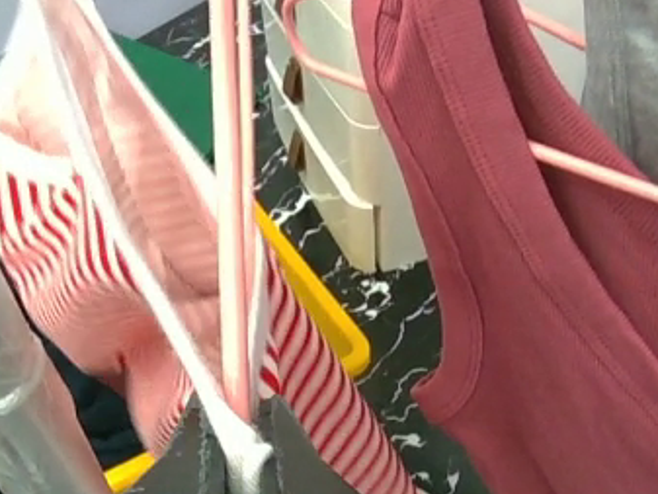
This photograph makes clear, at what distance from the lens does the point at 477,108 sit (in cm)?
24.6

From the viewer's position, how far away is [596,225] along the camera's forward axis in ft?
0.826

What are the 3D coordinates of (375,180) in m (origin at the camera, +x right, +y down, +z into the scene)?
(0.035, -0.051, 0.606)

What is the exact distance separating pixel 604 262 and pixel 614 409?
57 mm

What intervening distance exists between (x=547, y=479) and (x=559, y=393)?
8.5 cm

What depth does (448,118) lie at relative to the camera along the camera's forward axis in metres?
0.259

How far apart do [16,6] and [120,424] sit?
584 millimetres

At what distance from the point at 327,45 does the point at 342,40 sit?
0.138ft

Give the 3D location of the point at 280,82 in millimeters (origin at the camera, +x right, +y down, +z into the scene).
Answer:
(-49, -158, 755)

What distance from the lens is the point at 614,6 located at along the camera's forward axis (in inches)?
10.32

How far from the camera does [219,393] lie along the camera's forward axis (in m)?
0.119

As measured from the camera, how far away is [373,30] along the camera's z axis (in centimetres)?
25.4

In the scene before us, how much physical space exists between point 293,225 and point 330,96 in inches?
6.17

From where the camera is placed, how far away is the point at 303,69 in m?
0.659

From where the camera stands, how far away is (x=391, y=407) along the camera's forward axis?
57.8 centimetres

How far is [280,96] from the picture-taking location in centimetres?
77.4

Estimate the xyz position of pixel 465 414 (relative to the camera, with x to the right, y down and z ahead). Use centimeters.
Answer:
(6.4, 7.9, 36.3)
